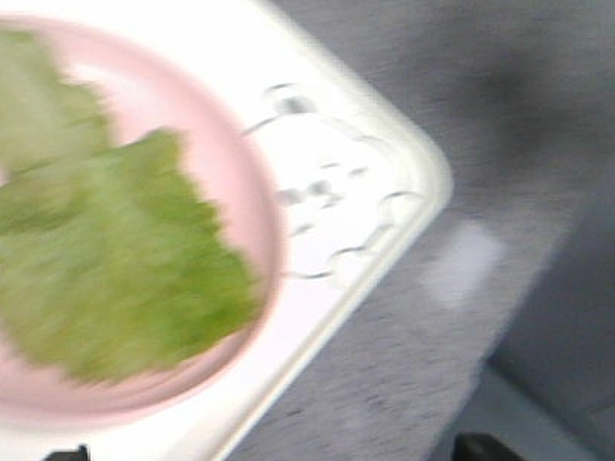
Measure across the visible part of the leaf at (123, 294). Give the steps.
Physical span ≈ 8.3 cm
Edges: (72, 193), (160, 368)
Span in pixels = √((160 - 72)² + (368 - 193)²) = 196 px
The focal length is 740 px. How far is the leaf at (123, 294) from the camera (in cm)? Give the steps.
Depth = focal length × physical span / span in pixels = 740 × 8.3 / 196 = 31.3 cm
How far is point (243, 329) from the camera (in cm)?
32.5
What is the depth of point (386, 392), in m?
0.365
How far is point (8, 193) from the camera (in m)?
0.308
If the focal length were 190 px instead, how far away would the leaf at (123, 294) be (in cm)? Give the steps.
Depth = focal length × physical span / span in pixels = 190 × 8.3 / 196 = 8.0 cm
